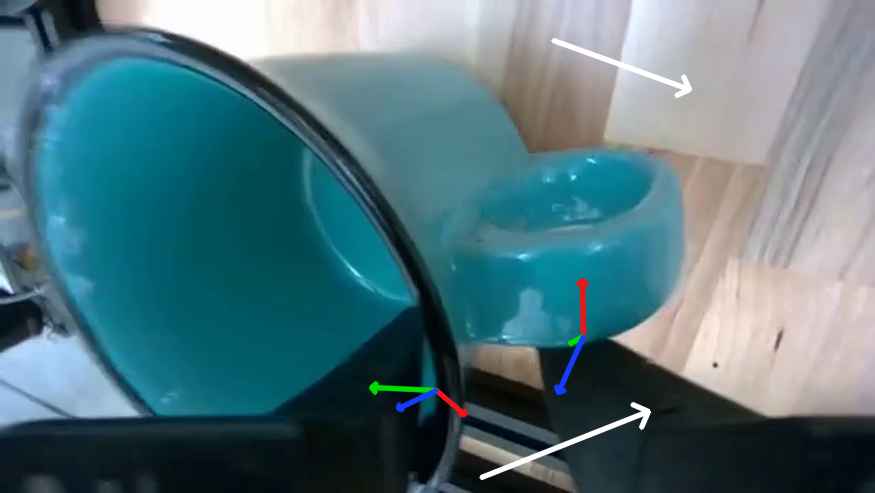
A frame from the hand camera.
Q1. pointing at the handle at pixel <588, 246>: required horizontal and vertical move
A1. 1.5 cm right / 3.0 cm up

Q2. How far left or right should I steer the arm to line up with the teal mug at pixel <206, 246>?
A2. 8.7 cm left

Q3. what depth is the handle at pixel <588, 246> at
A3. 7.6 cm

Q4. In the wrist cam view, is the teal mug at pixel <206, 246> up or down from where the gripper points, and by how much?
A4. 0.8 cm up

